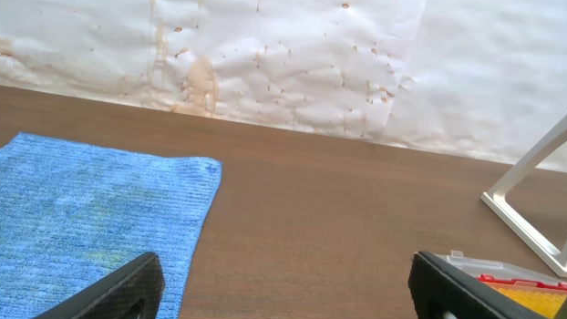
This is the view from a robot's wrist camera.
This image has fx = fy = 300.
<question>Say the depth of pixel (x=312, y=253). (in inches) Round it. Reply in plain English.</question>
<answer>Looking through the camera, pixel (x=312, y=253) is about 13in away.</answer>
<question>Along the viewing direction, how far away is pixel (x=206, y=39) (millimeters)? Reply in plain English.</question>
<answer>Measured from the camera, pixel (x=206, y=39) is 538mm away.</answer>
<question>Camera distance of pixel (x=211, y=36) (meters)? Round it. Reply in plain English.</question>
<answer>Pixel (x=211, y=36) is at a depth of 0.54m.</answer>
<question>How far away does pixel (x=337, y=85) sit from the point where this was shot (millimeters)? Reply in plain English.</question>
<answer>The camera is separated from pixel (x=337, y=85) by 586mm.</answer>
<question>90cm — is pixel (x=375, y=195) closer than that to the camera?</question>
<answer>Yes.</answer>
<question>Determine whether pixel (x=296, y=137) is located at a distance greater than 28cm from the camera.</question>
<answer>Yes.</answer>
